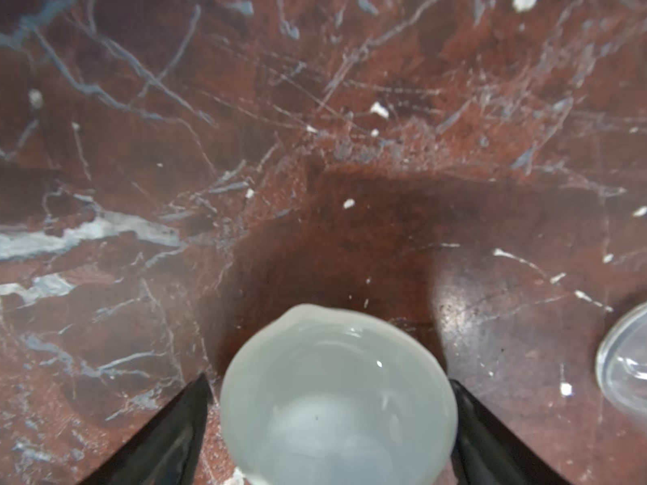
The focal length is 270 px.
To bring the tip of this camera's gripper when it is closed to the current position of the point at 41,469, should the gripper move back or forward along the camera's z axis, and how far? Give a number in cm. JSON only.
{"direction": "forward", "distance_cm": 2.6}

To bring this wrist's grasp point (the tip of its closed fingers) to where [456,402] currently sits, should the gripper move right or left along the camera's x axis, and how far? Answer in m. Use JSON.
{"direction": "right", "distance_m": 0.042}

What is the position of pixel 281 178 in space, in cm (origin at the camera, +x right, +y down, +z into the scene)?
(-1.3, -1.8, 8.3)

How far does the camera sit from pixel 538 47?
7.0 cm

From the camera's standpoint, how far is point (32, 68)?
7.9 centimetres

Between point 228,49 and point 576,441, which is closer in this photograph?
point 228,49

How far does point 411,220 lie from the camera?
0.274 ft

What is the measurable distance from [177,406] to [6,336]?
82 mm

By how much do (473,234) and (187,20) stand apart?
0.326ft

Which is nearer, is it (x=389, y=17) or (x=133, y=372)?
(x=389, y=17)

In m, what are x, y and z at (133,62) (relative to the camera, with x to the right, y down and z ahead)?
(-0.054, -0.048, 0.077)

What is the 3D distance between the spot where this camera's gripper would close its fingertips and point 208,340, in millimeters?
45

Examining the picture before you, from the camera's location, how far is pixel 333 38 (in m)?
0.07

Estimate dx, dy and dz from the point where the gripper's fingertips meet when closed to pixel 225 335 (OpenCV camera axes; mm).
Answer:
(-34, -19, 3)

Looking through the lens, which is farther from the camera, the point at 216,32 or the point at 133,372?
the point at 133,372

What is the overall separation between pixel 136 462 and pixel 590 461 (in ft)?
0.50

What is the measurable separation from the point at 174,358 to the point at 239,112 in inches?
3.33

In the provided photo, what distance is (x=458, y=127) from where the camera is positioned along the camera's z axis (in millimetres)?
76

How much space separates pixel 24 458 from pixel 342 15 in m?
0.20

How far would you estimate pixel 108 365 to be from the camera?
0.10 metres

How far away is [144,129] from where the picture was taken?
0.08 meters

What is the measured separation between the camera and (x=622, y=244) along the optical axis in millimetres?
82

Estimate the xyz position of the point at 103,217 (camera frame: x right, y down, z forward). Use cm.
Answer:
(-7.2, -0.8, 8.9)

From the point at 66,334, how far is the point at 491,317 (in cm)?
15.2

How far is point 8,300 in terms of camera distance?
0.10 m
